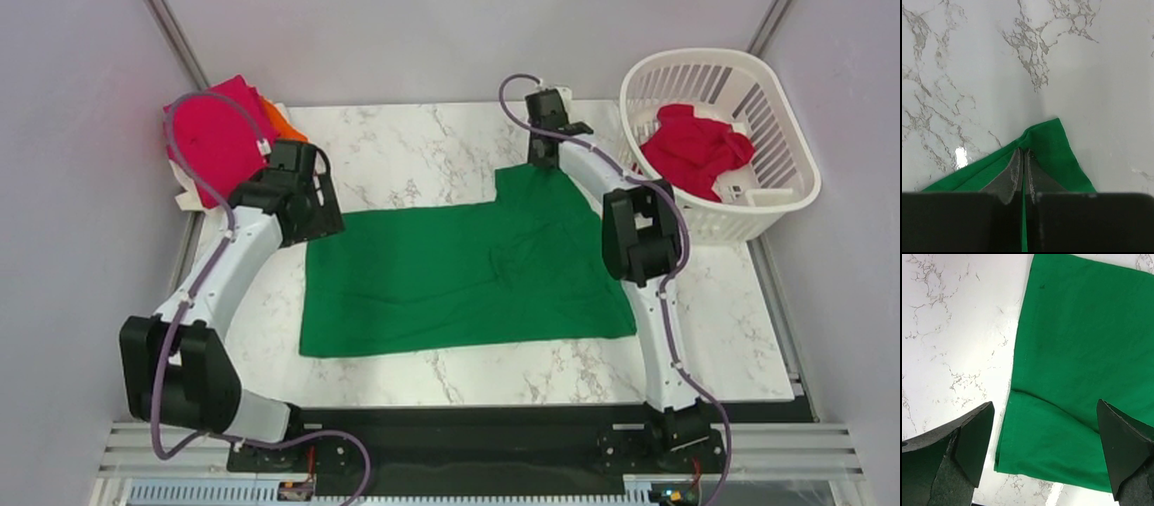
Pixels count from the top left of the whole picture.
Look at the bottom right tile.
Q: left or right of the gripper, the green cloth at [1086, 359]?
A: Right.
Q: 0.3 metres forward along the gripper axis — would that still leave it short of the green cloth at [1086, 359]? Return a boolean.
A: False
